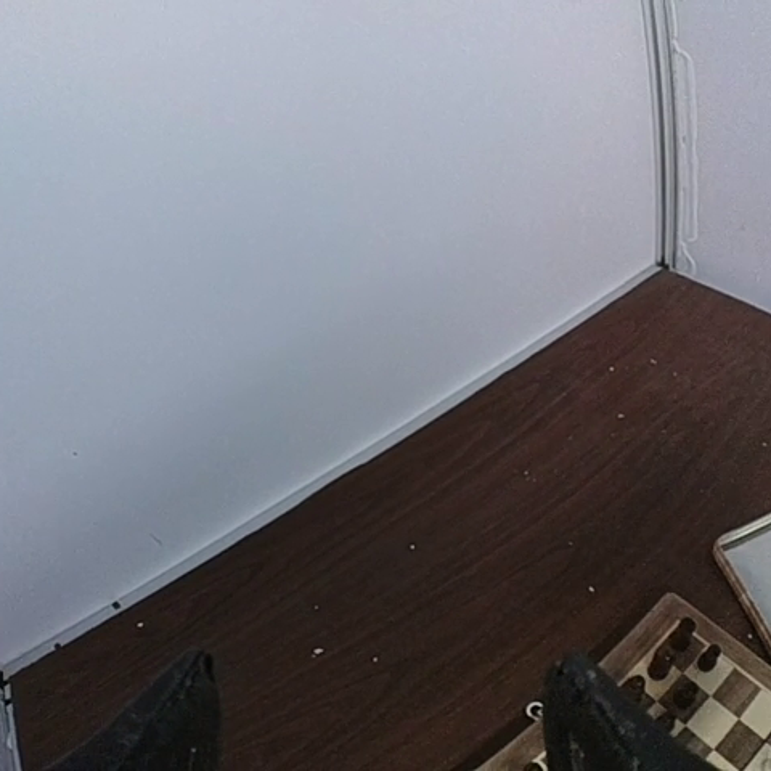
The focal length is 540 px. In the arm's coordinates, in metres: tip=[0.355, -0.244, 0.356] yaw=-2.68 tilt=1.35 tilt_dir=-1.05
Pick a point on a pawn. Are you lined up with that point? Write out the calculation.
Pawn: at (707, 662)
Where the gripper would land if it went straight down: below the image
Offset right in the image ≈ 0.176 m
Offset up in the image ≈ 0.099 m
Image right, in the arm's axes = (cos(yaw), sin(yaw)) = (cos(-2.68), sin(-2.68)) = (-0.895, -0.445)
Image up, in the arm's axes = (-sin(yaw), cos(yaw)) = (0.445, -0.895)
Move = offset right × image right + offset up × image up = 0.176 × (-0.895, -0.445) + 0.099 × (0.445, -0.895) = (-0.113, -0.167) m
New position = tip + move = (0.355, -0.244) + (-0.113, -0.167) = (0.242, -0.411) m
Distance to move = √((-0.113)² + (-0.167)²) = 0.202 m
Lined up (within 0.02 m)? 0.202 ≥ 0.02, so no
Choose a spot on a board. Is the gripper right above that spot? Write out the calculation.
Board: at (746, 718)
Where the gripper would land if it went straight down: below the image
Offset right in the image ≈ 0.195 m
Offset up in the image ≈ 0.047 m
Image right, in the arm's axes = (cos(yaw), sin(yaw)) = (cos(-2.68), sin(-2.68)) = (-0.895, -0.445)
Image up, in the arm's axes = (-sin(yaw), cos(yaw)) = (0.445, -0.895)
Move = offset right × image right + offset up × image up = 0.195 × (-0.895, -0.445) + 0.047 × (0.445, -0.895) = (-0.154, -0.129) m
New position = tip + move = (0.355, -0.244) + (-0.154, -0.129) = (0.201, -0.373) m
Distance to move = √((-0.154)² + (-0.129)²) = 0.201 m
Lined up (within 0.02 m)? 0.201 ≥ 0.02, so no
